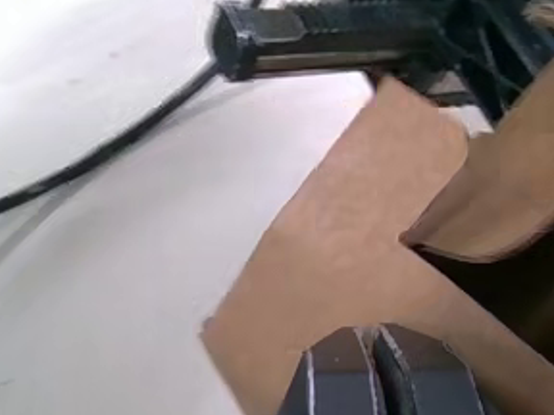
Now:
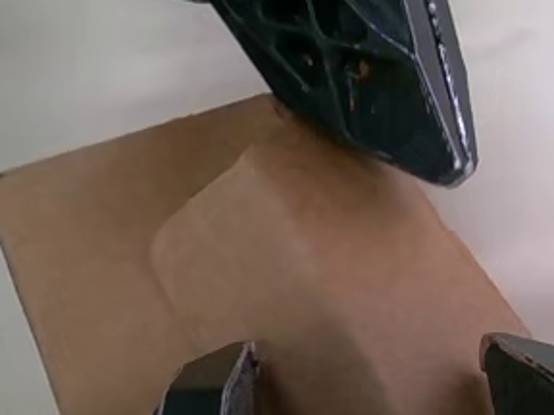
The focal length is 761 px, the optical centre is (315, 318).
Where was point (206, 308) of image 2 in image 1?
hidden
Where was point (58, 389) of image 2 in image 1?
out of view
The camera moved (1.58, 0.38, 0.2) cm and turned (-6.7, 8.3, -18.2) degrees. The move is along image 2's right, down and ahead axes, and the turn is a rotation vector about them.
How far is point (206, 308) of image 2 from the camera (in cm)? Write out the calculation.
In image 1: hidden, so can't triangulate
Depth by eye ≈ 10.8 cm
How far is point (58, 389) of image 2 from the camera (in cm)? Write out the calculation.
In image 1: out of view, so can't triangulate
Depth by eye ≈ 10.9 cm
